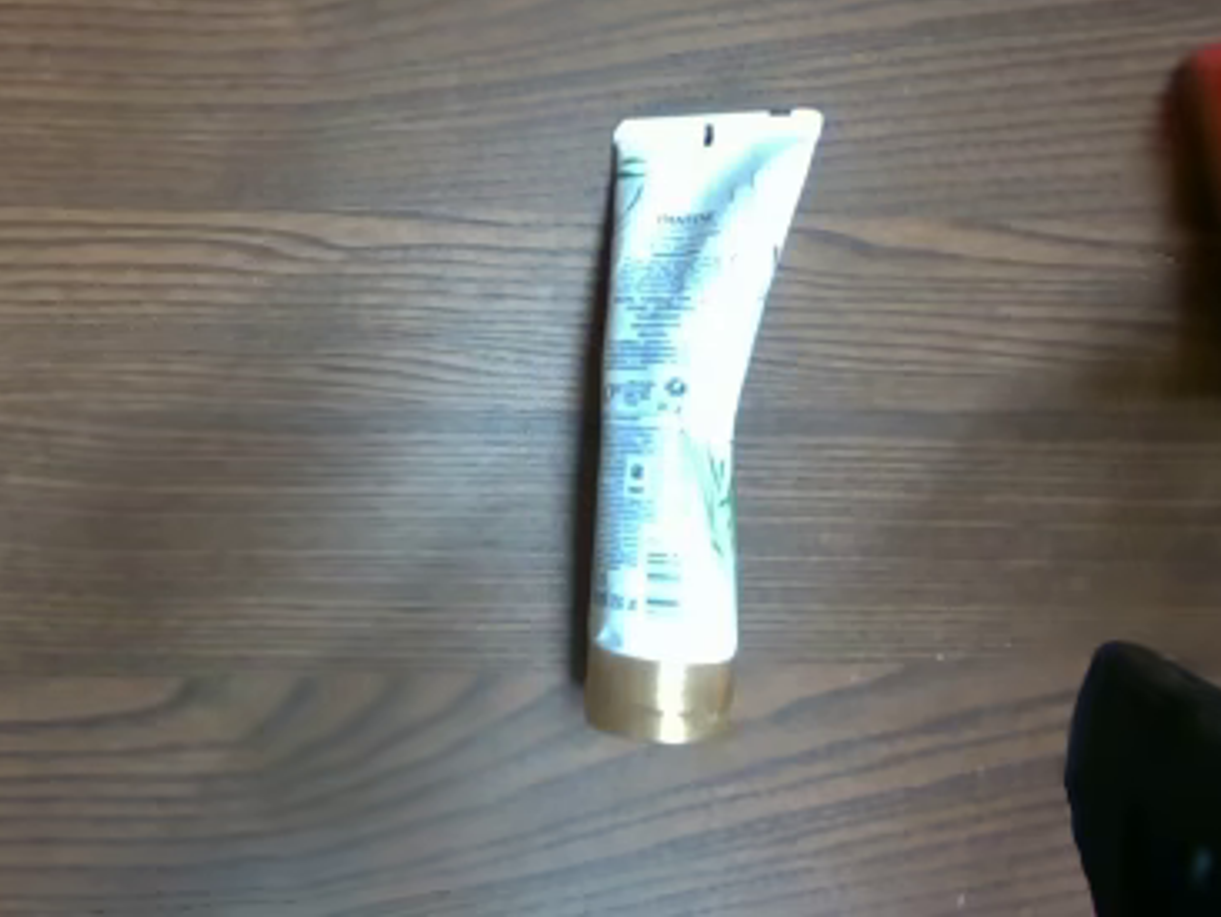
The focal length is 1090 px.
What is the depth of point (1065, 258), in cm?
41.5
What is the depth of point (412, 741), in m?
0.374
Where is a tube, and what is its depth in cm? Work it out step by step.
Pixel: (712, 168)
Endpoints: (622, 736), (721, 114)
Apparent span = sqrt((721 - 622)^2 + (736 - 114)^2) = 630 px
Real span ≈ 21.0 cm
Distance from the camera = focal length * real span / apparent span = 1090 * 21.0 / 630 = 36.3 cm
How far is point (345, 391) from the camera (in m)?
0.386
